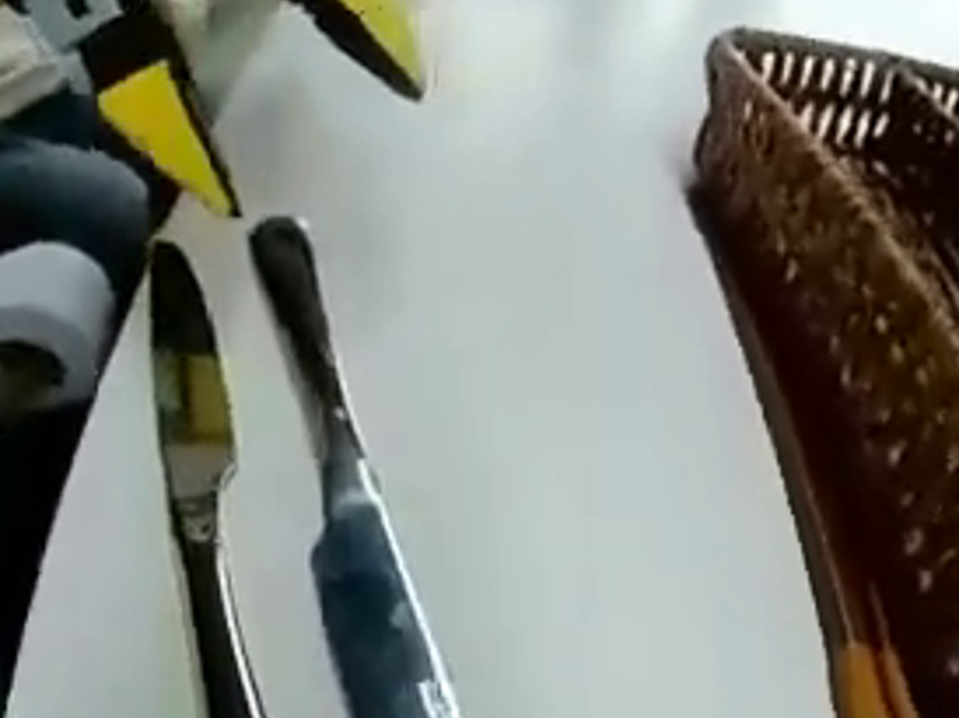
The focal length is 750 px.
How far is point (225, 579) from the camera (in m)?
0.151
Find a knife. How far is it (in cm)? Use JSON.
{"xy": [390, 670], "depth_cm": 13.5}
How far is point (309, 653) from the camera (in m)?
0.140
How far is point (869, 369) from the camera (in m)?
0.144
